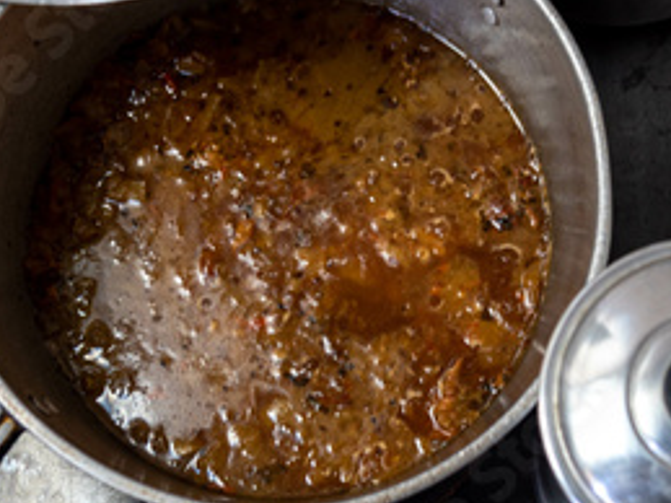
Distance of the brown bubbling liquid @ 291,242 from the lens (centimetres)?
The brown bubbling liquid @ 291,242 sits about 83.5 centimetres away.
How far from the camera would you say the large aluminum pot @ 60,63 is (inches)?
33.1 inches, roughly.
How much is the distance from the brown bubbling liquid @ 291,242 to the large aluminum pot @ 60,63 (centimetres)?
About 15.0 centimetres apart.
